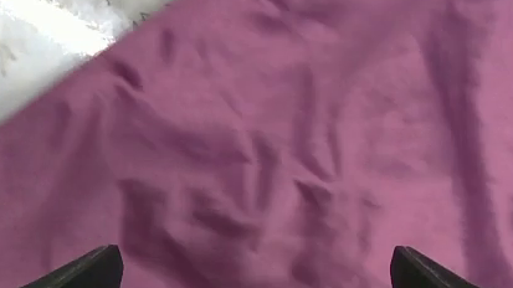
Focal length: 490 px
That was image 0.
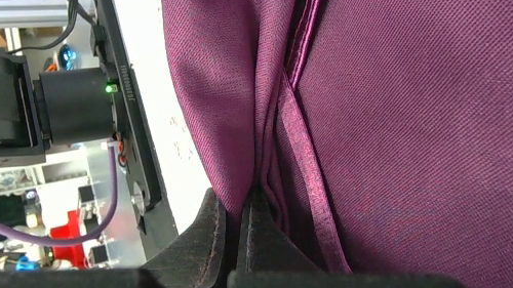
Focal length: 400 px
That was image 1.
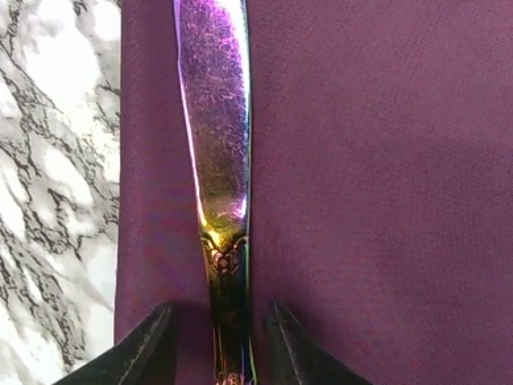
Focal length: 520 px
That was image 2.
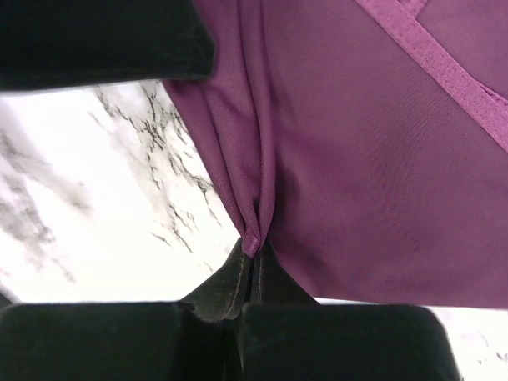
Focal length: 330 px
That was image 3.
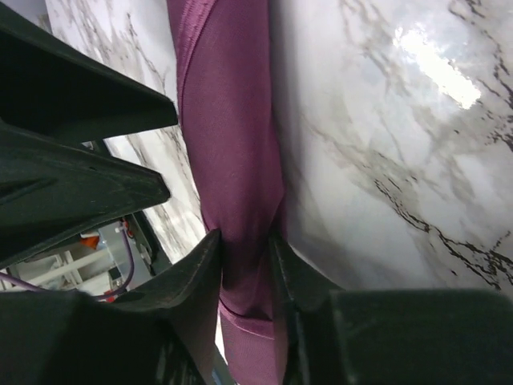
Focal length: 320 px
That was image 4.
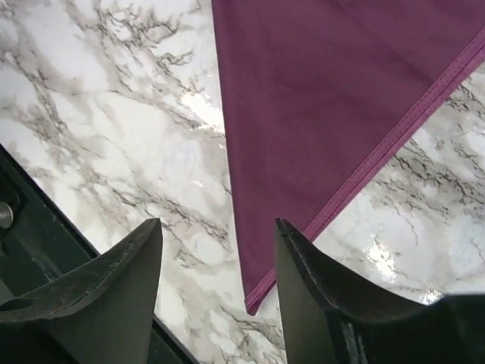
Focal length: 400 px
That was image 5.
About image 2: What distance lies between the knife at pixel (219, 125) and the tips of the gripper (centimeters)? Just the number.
5.3

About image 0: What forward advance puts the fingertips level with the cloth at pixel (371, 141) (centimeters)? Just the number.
14.8

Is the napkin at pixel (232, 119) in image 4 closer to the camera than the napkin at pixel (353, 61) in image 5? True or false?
true

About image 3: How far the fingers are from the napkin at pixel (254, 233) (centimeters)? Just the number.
1.7

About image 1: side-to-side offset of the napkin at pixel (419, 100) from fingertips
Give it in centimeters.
right 4.1

